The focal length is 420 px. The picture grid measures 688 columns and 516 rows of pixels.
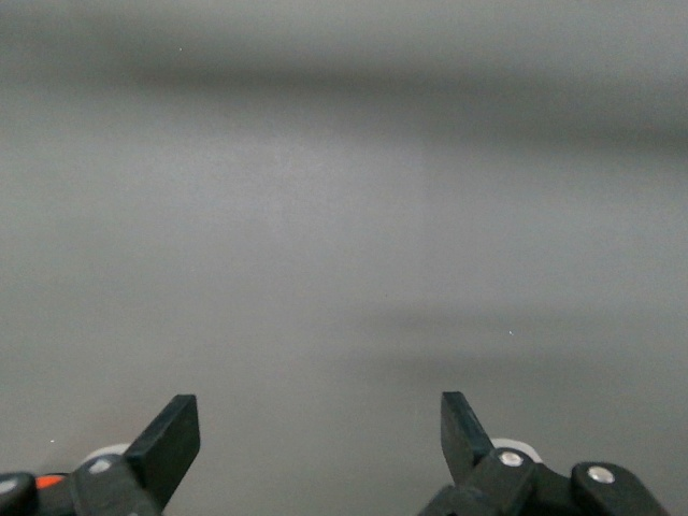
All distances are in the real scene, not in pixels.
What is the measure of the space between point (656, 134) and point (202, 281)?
0.678 m

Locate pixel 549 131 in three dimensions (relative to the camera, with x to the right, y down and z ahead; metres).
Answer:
(0.284, -0.184, 0.580)

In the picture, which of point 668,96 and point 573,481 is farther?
point 668,96

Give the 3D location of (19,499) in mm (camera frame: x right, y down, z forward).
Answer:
(-74, 53, 94)

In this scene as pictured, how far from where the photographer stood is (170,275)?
0.614m

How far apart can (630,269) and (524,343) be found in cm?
18.5

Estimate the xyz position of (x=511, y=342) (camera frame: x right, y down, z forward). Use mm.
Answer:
(241, 117, 611)

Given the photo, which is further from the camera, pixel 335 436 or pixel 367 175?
pixel 335 436

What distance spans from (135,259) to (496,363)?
555mm

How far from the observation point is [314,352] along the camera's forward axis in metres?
0.620

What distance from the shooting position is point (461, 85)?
577 mm

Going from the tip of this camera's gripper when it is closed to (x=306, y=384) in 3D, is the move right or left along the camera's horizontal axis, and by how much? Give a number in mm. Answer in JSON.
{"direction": "left", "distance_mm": 50}

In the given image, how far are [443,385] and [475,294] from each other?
14.5 cm

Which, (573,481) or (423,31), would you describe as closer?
(573,481)

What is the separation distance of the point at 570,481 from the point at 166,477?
113mm

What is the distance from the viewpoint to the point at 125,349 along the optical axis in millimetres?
627

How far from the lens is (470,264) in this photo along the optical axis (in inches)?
23.69

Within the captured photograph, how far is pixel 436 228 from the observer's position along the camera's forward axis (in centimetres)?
59.8

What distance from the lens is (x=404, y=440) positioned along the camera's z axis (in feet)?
2.066

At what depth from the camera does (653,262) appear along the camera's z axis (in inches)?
23.40

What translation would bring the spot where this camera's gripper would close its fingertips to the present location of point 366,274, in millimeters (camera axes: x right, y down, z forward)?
(37, -45, 443)

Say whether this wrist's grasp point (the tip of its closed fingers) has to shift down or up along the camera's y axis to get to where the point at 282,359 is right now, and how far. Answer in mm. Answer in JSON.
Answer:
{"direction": "down", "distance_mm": 83}

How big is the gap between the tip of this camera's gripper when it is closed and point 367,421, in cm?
49.9

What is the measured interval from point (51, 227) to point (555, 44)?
767 mm

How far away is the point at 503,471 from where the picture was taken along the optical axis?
0.100 m
